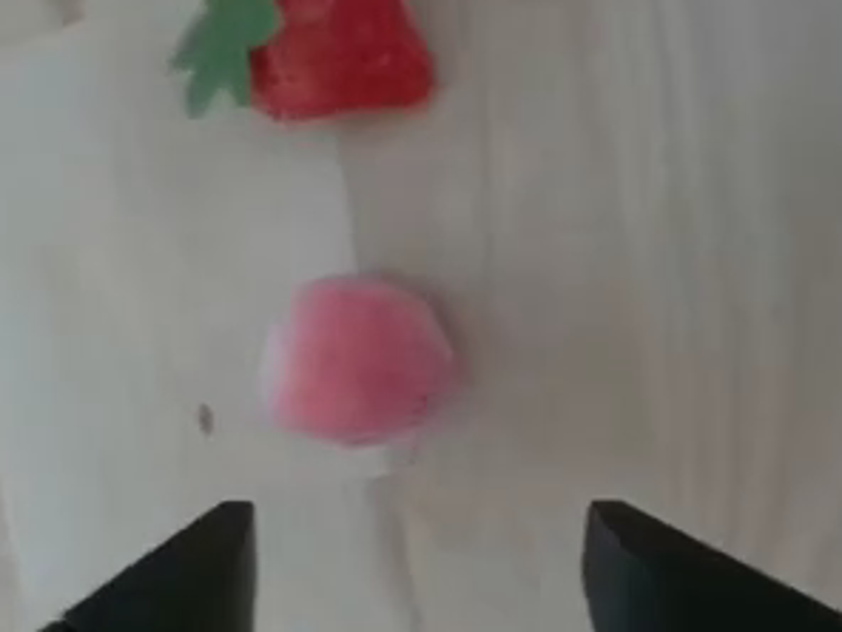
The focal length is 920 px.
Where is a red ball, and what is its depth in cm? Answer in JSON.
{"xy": [356, 371], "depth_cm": 15.2}
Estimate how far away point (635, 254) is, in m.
0.158
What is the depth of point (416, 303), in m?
0.163
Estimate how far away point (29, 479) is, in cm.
20.7
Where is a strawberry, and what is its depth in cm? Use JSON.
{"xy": [300, 44], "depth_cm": 14.3}
